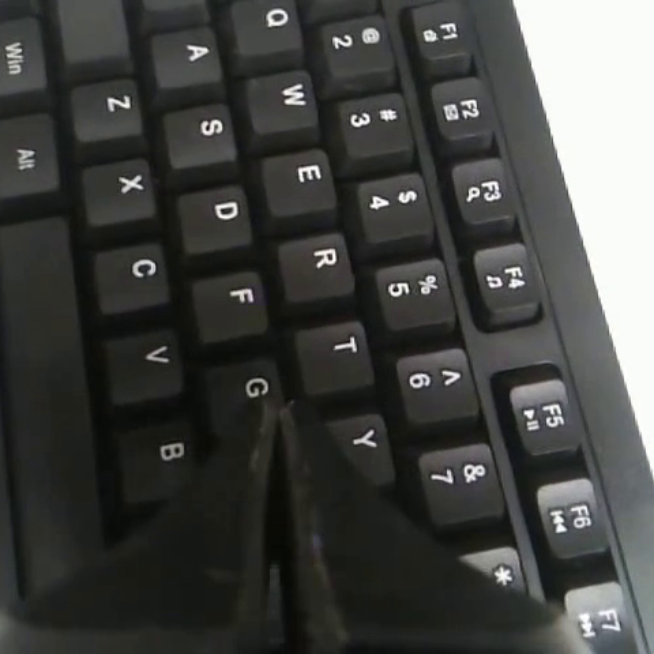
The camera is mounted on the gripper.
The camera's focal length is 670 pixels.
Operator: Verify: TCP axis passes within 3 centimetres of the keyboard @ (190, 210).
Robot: no
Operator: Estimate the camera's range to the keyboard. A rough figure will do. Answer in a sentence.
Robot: The estimated depth of the keyboard from the camera is 14 centimetres.
